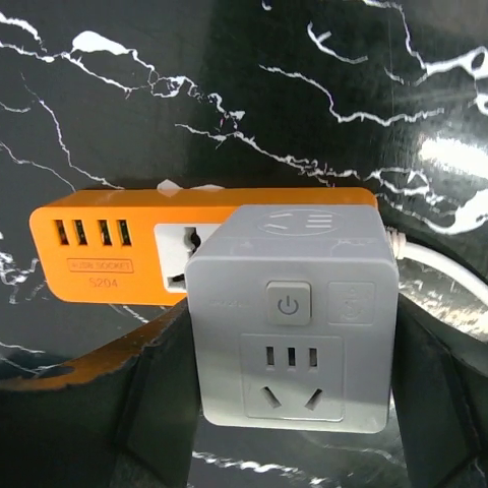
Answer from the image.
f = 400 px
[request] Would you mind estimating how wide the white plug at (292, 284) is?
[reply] Somewhere near 2.3in.
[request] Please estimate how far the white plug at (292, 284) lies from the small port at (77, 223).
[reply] I'd say 4.8in.
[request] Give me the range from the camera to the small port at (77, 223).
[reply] That's 7.0in.
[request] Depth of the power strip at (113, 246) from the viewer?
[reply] 7.0in from the camera.
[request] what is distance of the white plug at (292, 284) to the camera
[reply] It's about 4.3in away.
